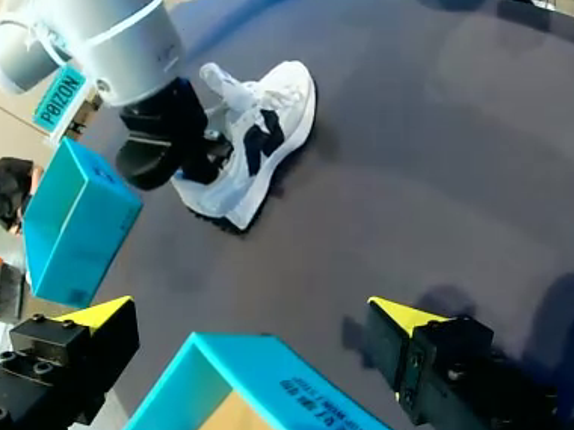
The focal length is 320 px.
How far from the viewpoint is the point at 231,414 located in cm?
37.2

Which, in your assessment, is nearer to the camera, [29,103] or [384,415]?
[384,415]

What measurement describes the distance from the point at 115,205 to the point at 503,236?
2.142 ft

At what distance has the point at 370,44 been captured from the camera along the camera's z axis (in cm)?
46.9

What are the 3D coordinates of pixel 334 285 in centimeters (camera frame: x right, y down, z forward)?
(5.8, 8.6, 37.9)

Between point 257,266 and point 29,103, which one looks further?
point 29,103

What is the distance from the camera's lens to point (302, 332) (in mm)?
377

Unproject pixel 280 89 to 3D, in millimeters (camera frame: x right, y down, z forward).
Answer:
(-7, -177, 430)

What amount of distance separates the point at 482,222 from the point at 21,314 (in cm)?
425.7

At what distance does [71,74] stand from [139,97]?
178.9 centimetres

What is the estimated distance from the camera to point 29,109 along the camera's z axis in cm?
176.8

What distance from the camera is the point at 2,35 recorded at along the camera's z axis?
186mm

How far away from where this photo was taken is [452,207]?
0.34 metres

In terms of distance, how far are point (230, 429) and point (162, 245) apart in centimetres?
34.5

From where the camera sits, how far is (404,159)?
15.18 inches

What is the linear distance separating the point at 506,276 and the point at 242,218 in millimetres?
348

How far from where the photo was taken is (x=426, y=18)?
42.6 cm

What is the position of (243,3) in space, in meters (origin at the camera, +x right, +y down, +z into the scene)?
(-0.106, -0.575, 0.729)

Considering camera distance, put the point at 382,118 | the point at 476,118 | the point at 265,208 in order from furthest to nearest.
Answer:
the point at 265,208, the point at 382,118, the point at 476,118

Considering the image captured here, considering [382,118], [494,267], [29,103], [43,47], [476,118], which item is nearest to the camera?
[43,47]

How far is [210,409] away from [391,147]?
43.2 cm

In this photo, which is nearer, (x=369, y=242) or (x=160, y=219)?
(x=369, y=242)

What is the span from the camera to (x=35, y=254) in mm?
623
